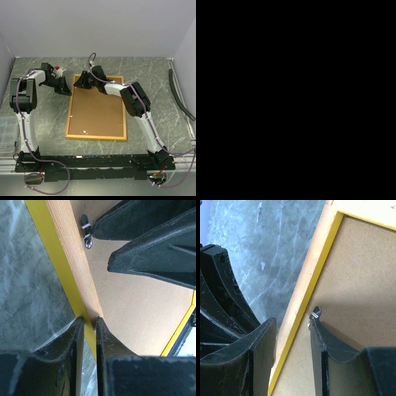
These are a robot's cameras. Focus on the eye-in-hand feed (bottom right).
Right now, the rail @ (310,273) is 4.1 centimeters from the gripper tips.
